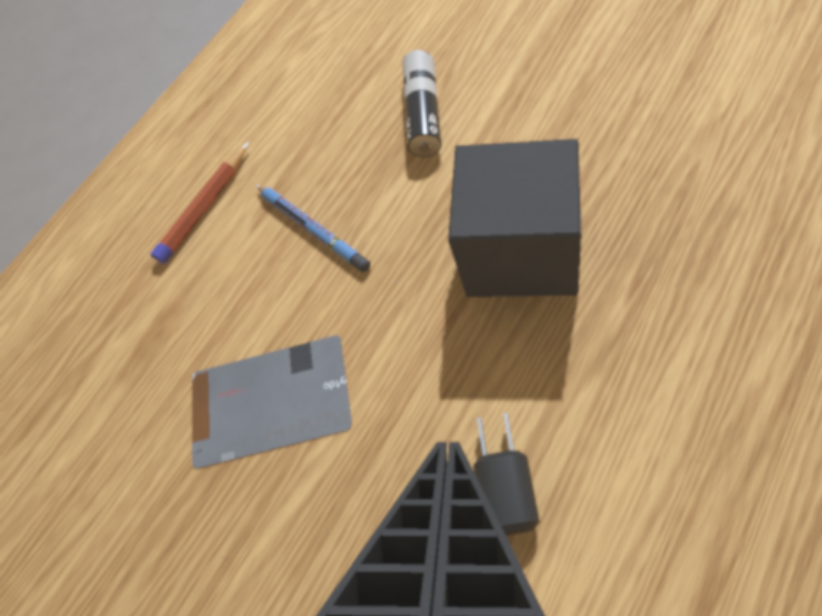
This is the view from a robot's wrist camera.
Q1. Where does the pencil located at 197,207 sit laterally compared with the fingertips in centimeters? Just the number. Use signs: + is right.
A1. -16.6

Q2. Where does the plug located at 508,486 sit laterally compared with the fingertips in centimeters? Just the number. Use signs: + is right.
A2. 2.2

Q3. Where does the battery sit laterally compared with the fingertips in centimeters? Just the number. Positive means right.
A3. -2.6

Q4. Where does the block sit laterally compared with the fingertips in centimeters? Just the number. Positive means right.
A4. 2.5

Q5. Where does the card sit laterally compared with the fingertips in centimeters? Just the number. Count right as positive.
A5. -10.1

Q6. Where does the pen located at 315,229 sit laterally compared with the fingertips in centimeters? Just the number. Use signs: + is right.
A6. -8.7

